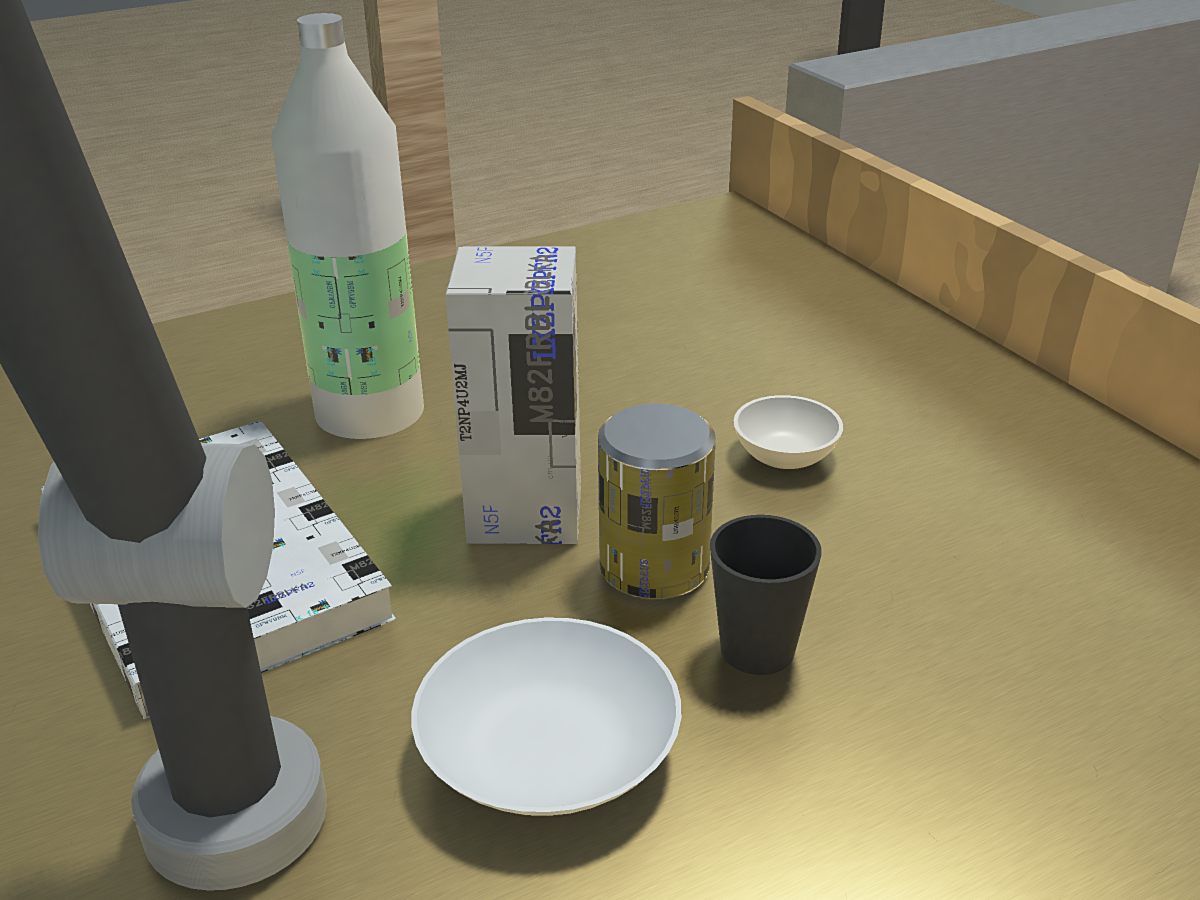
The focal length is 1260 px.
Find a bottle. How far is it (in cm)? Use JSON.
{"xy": [347, 241], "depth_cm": 90.1}
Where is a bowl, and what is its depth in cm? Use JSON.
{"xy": [787, 430], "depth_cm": 98.3}
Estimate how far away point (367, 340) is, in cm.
94.6
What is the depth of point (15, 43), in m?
0.378
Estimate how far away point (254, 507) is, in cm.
57.1
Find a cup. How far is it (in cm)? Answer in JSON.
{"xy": [762, 605], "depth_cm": 72.5}
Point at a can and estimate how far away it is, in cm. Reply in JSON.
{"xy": [655, 500], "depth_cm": 77.6}
